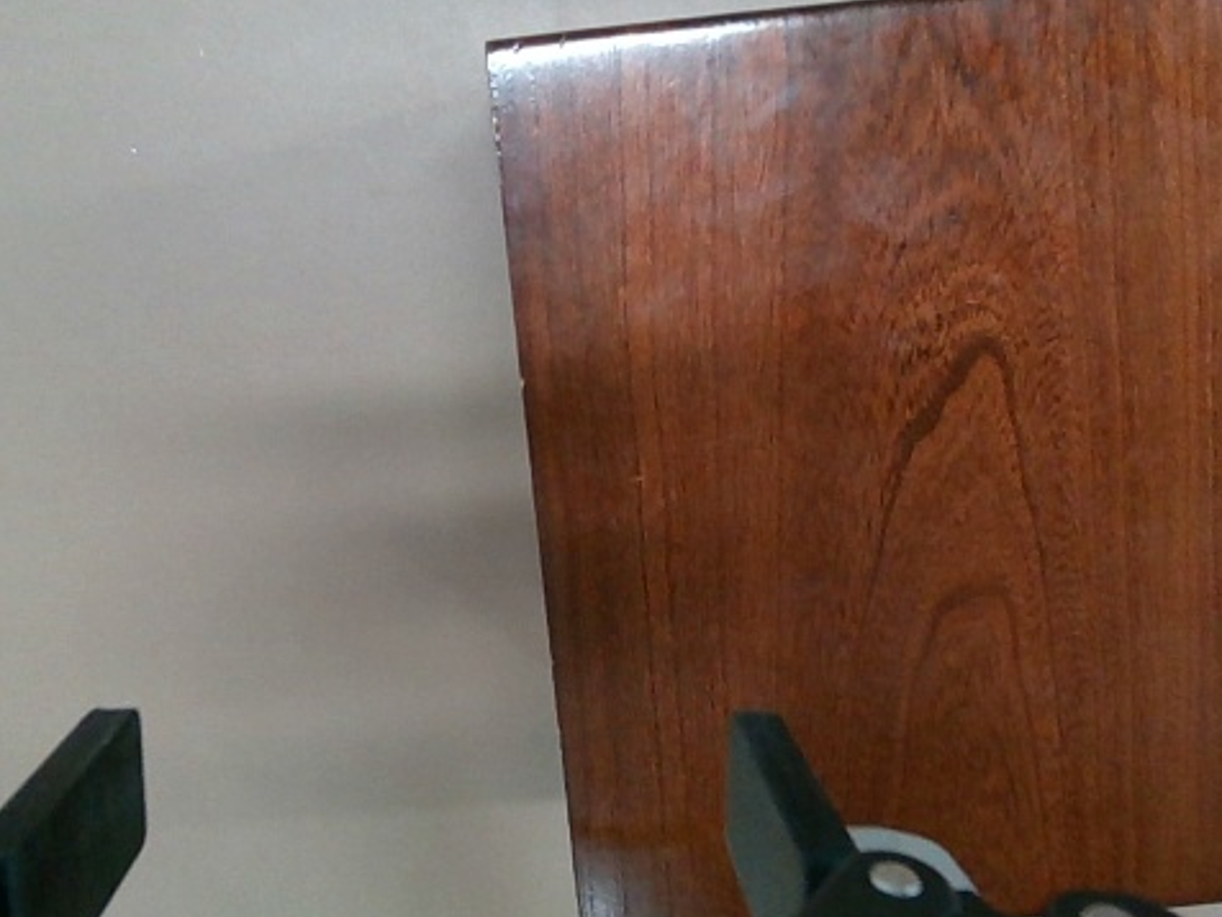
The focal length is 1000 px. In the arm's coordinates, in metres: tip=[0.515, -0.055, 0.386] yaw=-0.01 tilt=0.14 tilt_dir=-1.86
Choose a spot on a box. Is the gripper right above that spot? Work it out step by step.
Box: pixel (902, 425)
Spot straight below the gripper: (506, 312)
Error right in the image ~ 0.142 m
Error up in the image ~ -0.005 m
Image right, in the arm's axes = (cos(yaw), sin(yaw)) = (cos(-0.01), sin(-0.01)) = (1.000, -0.010)
Image up, in the arm's axes = (-sin(yaw), cos(yaw)) = (0.010, 1.000)
Move = error right * image right + error up * image up = 0.142 * (1.000, -0.010) + (-0.005) * (0.010, 1.000) = (0.142, -0.006) m
New position = tip + move = (0.515, -0.055) + (0.142, -0.006) = (0.657, -0.061) m
Length of the move = sqrt(0.142**2 + (-0.006)**2) = 0.142 m
Lined up (within 0.02 m)? 0.142 >= 0.02, so no
